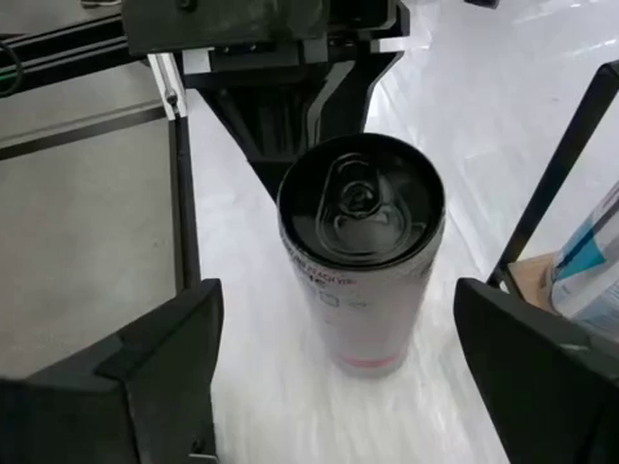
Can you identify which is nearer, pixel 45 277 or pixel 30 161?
pixel 45 277

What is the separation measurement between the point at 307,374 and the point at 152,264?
105.0cm

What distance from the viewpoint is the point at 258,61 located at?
0.137 m

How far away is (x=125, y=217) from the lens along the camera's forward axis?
4.317 ft

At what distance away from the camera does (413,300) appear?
0.547 feet

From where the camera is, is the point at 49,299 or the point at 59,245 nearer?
the point at 49,299

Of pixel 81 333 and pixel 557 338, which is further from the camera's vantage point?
pixel 81 333

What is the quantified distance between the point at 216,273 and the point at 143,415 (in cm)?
25.5

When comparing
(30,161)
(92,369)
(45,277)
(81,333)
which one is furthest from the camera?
(30,161)

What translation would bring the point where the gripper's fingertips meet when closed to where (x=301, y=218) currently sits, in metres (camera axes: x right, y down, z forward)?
(-0.011, -0.023, 0.029)

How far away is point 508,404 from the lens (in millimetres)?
85

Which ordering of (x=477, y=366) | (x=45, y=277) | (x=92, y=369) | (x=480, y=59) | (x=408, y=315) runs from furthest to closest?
(x=45, y=277) → (x=480, y=59) → (x=408, y=315) → (x=477, y=366) → (x=92, y=369)

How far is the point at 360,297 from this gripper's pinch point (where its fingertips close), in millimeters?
34

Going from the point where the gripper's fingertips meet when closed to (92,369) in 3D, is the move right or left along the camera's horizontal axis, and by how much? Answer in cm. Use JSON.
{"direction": "left", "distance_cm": 4.0}

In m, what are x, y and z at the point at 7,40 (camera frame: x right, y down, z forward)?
(-0.343, -0.217, 0.462)

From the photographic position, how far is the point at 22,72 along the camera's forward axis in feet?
1.433

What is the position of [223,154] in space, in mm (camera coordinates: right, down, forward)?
(-76, -69, 370)

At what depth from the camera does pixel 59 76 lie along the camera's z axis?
44.8 centimetres

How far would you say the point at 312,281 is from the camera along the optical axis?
0.145 metres

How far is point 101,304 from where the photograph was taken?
1.165m

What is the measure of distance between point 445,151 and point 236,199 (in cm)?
17.5

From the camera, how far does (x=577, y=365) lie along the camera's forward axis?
0.219ft

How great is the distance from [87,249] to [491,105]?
1.254 meters

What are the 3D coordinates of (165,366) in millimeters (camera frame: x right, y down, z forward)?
(-23, 22, 67)

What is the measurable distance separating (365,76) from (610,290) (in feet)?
0.498

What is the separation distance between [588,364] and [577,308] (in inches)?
5.99

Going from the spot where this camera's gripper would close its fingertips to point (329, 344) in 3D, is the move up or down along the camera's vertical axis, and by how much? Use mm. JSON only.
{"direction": "down", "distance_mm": 40}
